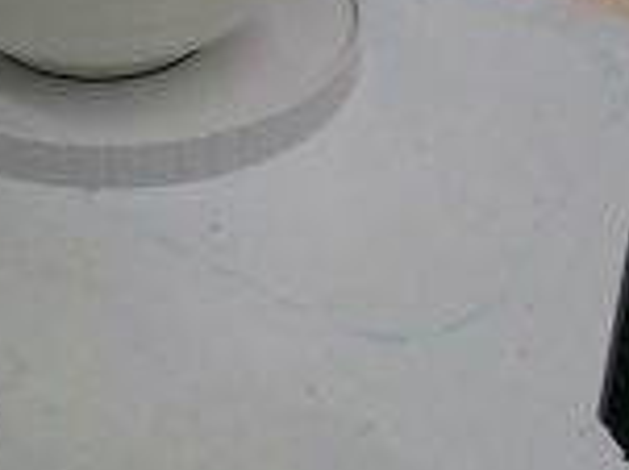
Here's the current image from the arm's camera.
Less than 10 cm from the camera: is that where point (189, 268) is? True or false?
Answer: False
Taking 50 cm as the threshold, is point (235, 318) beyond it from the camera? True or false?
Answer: False
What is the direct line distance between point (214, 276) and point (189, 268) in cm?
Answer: ~0.7 cm
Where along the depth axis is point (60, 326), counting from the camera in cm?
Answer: ~21.6 cm
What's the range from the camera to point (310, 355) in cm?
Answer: ~21.8 cm
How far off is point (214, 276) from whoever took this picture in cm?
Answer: ~23.5 cm
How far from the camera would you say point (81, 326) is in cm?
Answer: ~21.7 cm
